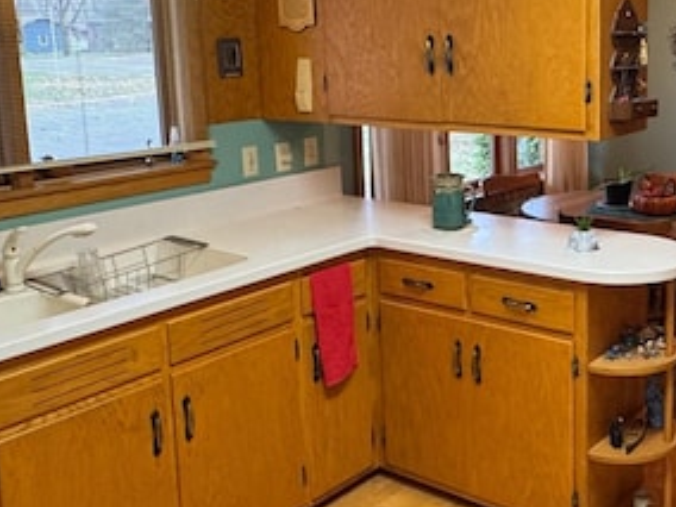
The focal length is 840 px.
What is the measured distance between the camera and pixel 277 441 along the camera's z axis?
275cm

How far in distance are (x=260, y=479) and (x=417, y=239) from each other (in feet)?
2.88

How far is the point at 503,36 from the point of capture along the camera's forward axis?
261cm

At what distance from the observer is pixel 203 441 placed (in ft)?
8.40

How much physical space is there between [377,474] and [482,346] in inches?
30.1

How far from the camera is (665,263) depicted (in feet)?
7.66

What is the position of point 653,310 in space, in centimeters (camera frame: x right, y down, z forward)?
(135, 25, 349)

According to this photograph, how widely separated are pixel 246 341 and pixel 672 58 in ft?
10.6

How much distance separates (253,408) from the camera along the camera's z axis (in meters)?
2.66

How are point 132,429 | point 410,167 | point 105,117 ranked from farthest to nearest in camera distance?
point 410,167 → point 105,117 → point 132,429

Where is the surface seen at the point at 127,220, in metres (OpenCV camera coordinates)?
(-0.67, -0.12, 2.95)

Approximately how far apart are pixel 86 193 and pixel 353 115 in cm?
94

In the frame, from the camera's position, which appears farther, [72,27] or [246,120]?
[246,120]

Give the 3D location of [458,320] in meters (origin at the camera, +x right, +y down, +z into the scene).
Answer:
(0.39, 0.21, 2.71)

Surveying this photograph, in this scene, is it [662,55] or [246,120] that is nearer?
[246,120]

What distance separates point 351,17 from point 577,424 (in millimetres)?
1625

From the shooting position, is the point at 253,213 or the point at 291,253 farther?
the point at 253,213

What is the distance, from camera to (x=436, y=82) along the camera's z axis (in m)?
2.85

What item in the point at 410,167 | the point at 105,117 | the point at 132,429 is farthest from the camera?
the point at 410,167

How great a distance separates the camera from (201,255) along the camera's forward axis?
2833 mm

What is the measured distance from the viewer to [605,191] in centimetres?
371

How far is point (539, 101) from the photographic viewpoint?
8.43 ft

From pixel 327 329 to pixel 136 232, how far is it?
2.38 feet
